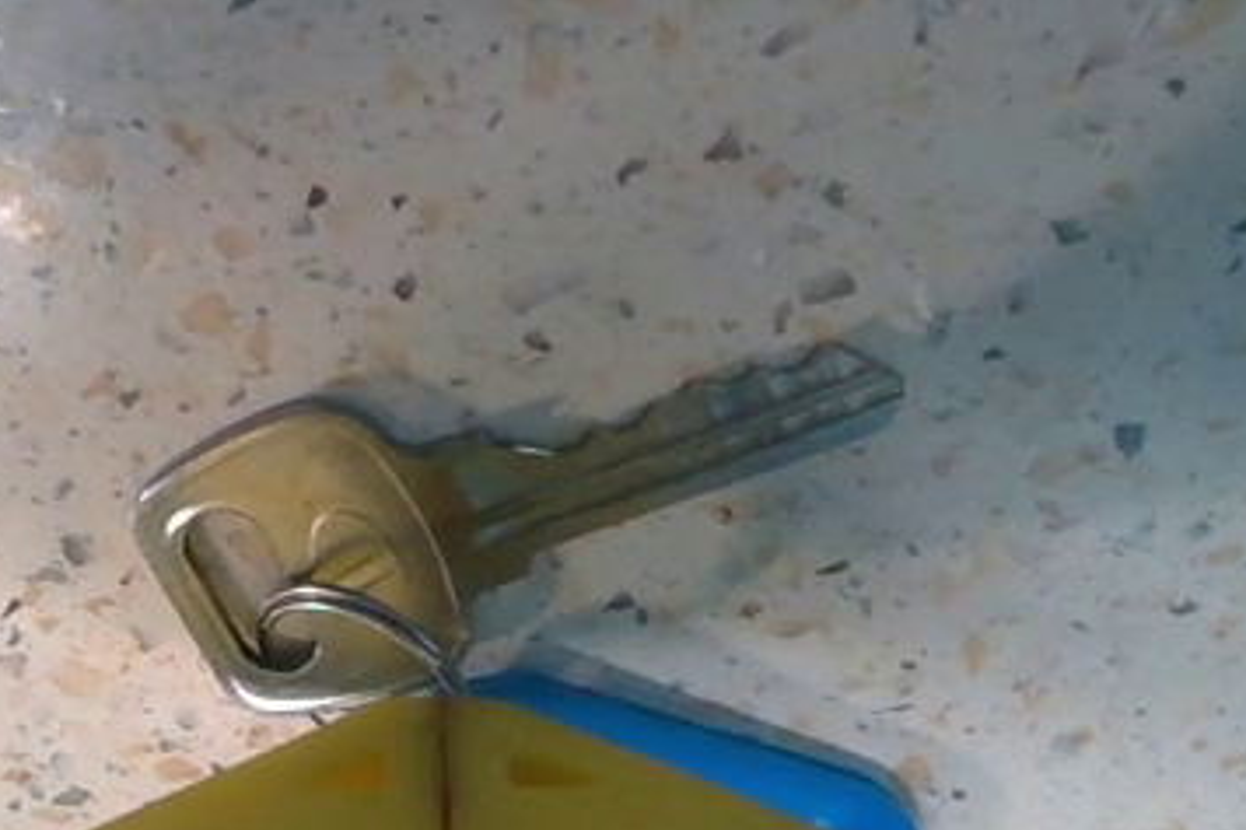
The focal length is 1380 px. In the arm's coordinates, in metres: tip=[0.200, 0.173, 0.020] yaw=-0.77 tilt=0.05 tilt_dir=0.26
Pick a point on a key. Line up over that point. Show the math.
Key: pixel (302, 495)
Going straight down, the gripper lands at: (444, 670)
Gap right in the picture ≈ -0.010 m
Gap up in the picture ≈ 0.016 m
Picture right, in the arm's axes = (cos(yaw), sin(yaw)) = (cos(-0.77), sin(-0.77)) = (0.718, -0.696)
Picture up, in the arm's axes = (-sin(yaw), cos(yaw)) = (0.696, 0.718)
Move = gap right × picture right + gap up × picture up = -0.010 × (0.718, -0.696) + 0.016 × (0.696, 0.718) = (0.004, 0.018) m
New position = tip + move = (0.200, 0.173) + (0.004, 0.018) = (0.204, 0.191) m
Length of the move = √(0.004² + 0.018²) = 0.018 m
Lined up before the move (within 0.02 m)? 0.018 < 0.02, so yes
